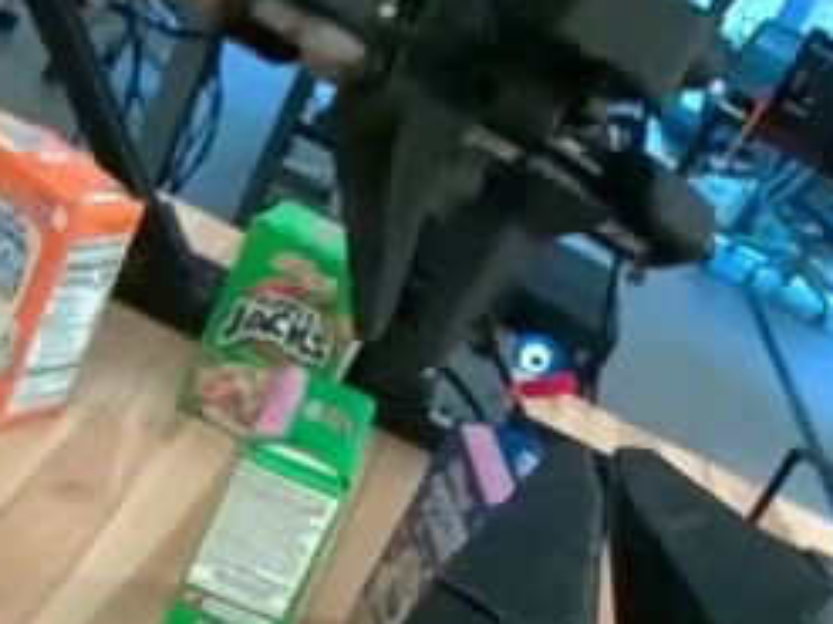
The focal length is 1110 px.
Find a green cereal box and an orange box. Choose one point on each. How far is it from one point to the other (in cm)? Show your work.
Green cereal box: at (281, 322), depth: about 57.6 cm
Orange box: at (42, 214), depth: about 48.2 cm
Difference across the image: about 9.7 cm
Depth difference = 57.6 - 48.2 = 9.4 cm
Total distance = sqrt(difference across the image^2 + depth difference^2) = sqrt(9.7^2 + 9.4^2) = 13.5 cm
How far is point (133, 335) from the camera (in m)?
0.65
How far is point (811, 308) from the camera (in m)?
4.65
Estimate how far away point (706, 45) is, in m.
0.34
